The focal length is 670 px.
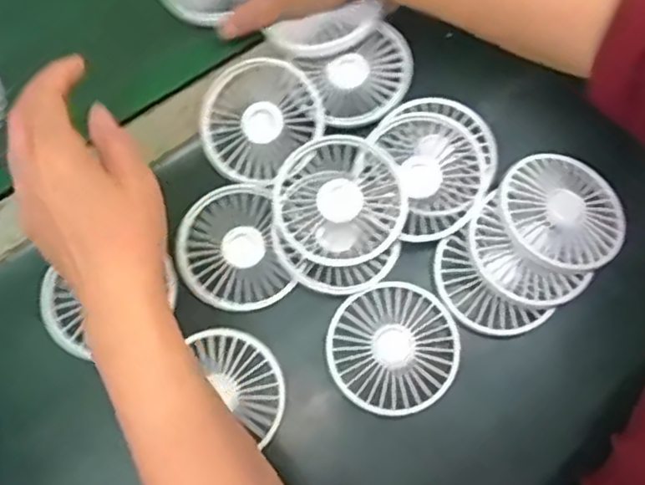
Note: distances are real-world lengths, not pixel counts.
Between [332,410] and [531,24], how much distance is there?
291mm

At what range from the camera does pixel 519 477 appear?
435 millimetres

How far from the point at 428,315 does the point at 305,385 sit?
3.86 inches

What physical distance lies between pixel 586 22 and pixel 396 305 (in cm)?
21.9

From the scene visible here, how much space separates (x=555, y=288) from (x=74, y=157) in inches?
12.36

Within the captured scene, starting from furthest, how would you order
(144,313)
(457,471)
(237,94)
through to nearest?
1. (237,94)
2. (457,471)
3. (144,313)

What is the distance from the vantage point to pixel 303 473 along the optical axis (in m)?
0.448

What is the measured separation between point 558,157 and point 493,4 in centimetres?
11.6

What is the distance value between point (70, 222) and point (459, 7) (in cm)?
28.7

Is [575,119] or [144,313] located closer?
[144,313]

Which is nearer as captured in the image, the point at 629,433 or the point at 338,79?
the point at 629,433

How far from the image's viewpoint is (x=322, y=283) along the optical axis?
1.461 feet

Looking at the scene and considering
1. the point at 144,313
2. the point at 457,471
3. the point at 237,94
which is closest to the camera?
the point at 144,313

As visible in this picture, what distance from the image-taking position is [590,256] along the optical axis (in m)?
0.446

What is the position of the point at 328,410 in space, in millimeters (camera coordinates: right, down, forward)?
(4, 116, 460)

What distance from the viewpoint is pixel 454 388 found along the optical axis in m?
0.454

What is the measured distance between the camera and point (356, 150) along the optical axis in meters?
0.466

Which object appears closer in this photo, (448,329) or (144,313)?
(144,313)

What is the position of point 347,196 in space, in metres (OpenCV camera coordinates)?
(0.017, -0.031, 0.456)

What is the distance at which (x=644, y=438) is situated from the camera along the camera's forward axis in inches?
13.52

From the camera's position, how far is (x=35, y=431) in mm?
454

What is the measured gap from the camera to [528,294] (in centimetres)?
45.0

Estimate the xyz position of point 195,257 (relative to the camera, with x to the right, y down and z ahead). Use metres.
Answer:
(-0.089, 0.010, 0.467)
